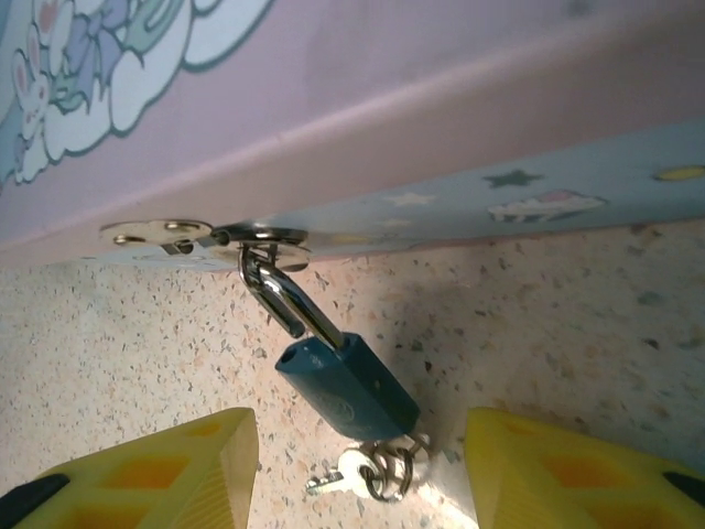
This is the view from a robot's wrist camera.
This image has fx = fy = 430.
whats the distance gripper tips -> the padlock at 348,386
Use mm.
Around 12 mm
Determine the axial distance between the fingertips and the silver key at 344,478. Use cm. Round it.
Around 1 cm
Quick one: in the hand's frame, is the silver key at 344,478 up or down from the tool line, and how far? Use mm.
29 mm down
